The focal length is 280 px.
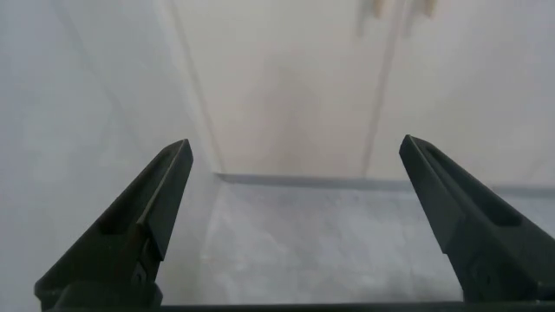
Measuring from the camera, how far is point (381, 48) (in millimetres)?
499

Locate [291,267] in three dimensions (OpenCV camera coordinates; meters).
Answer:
(0.041, 0.279, 0.718)

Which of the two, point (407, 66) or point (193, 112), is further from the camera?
point (193, 112)

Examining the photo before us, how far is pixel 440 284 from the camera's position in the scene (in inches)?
26.29

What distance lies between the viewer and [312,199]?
2.791 ft

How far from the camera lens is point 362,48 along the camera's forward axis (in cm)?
50.1

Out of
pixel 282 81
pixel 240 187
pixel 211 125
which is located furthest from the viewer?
pixel 240 187

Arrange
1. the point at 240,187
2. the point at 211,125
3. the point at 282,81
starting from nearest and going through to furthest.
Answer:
the point at 282,81 < the point at 211,125 < the point at 240,187

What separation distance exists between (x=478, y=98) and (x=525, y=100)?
91 mm

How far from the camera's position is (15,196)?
0.319 meters

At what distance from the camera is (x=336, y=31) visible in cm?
48.5

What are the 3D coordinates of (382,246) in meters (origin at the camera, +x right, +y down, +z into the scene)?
(0.285, 0.235, 0.744)

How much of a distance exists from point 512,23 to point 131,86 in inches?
25.20

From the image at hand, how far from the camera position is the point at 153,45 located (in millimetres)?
529

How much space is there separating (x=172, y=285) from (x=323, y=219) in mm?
425

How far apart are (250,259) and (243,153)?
10.90 inches

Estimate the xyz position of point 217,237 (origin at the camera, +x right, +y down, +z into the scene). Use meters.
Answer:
(-0.161, 0.220, 0.775)

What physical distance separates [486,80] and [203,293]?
0.762 metres

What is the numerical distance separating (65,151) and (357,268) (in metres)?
0.659

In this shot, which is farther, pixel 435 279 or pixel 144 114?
pixel 435 279

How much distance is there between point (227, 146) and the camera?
72.2 centimetres

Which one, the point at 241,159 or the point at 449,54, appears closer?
the point at 449,54

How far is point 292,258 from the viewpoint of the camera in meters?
0.733
